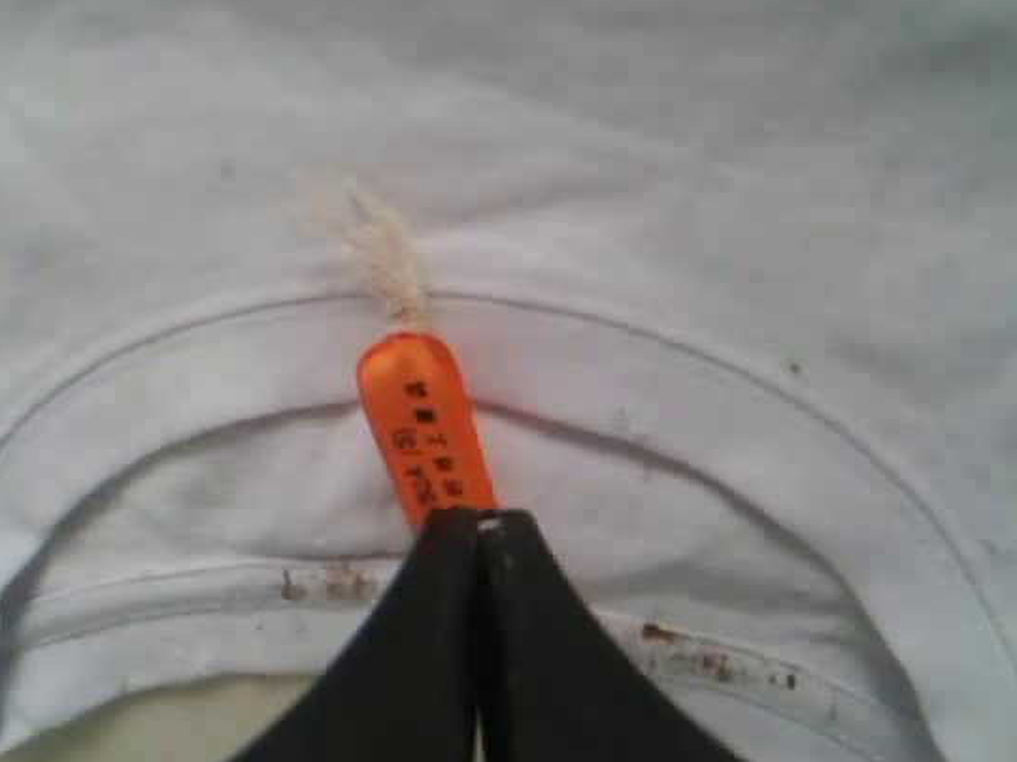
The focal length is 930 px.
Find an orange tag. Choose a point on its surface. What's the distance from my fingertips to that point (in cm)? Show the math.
Where the fingertips would meet: at (486, 579), depth: about 12.0 cm
Orange tag: at (412, 391), depth: about 13.6 cm
Ahead = object depth - fingertip depth = 13.6 - 12.0 = 1.6 cm
Right of the fingertips: about -1.1 cm
Down from the fingertips: about -2.3 cm
Straight-line distance = sqrt(ahead^2 + right^2 + down^2) = sqrt(1.6^2 + (-1.1)^2 + (-2.3)^2) = 3.0 cm
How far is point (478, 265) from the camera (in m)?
0.147
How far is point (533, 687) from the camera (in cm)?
7.7
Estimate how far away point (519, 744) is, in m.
0.068
